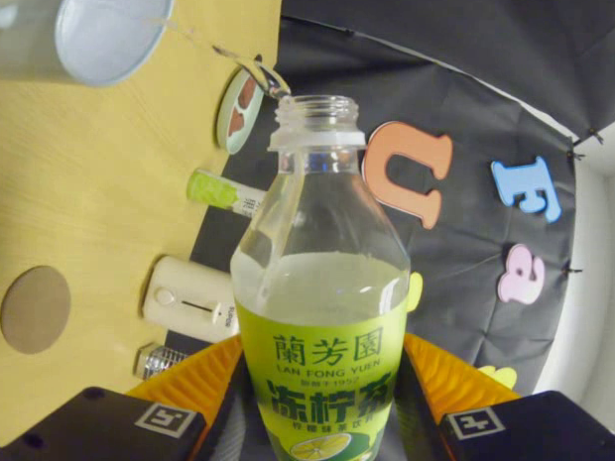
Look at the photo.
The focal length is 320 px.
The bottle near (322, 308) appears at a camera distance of 9 centimetres.
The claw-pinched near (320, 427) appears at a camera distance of 10 centimetres.
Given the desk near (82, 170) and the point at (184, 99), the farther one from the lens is the point at (184, 99).
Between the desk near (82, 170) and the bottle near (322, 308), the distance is 26 centimetres.
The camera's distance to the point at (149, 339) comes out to 52 centimetres.
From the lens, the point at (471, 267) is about 83 centimetres away.
